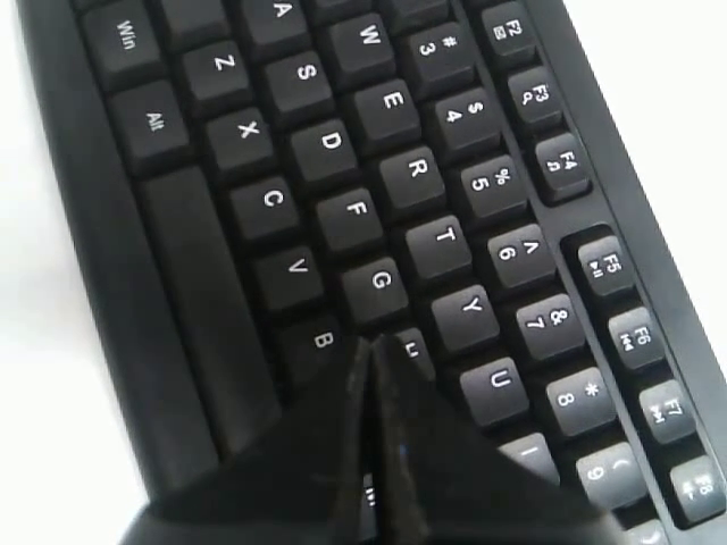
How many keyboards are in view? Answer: Just one
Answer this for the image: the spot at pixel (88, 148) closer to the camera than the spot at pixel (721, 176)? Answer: Yes
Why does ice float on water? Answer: Ice floats because it is less dense than liquid water.
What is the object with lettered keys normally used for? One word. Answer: Typing
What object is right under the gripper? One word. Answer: Keyboard
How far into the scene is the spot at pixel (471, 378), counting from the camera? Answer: About 13.6 cm
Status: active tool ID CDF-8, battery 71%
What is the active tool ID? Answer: It's CDF-8
